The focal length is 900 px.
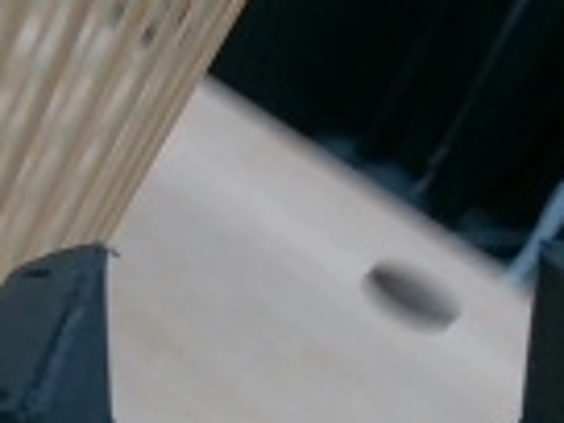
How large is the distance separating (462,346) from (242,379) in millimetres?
134

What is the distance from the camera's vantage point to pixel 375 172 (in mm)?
2372

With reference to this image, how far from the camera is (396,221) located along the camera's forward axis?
51.7 centimetres

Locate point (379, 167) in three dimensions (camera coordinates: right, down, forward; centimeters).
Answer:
(25.3, -11.2, 238.9)

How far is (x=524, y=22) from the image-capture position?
2.129 meters

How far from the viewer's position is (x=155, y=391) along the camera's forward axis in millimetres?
314

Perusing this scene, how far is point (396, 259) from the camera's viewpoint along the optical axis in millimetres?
477

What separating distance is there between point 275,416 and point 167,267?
89 mm

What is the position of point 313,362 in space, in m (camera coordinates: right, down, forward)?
(0.012, 0.062, 0.368)

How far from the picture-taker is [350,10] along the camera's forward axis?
2.031m

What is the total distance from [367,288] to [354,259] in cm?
2.4

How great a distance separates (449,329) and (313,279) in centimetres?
7.2

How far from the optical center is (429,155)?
235.4 cm

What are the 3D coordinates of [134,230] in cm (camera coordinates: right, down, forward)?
(-6.5, 0.9, 39.8)

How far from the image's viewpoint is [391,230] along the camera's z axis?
50.5 cm

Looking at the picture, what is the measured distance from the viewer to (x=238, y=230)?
435mm

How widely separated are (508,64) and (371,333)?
1.867 metres
